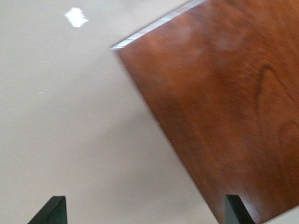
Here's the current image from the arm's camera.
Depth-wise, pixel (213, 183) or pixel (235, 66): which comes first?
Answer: Pixel (235, 66).
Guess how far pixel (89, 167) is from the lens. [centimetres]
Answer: About 60.4 centimeters.
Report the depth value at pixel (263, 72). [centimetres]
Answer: 33.6 centimeters.
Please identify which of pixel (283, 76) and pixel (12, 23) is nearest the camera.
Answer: Going with pixel (283, 76).
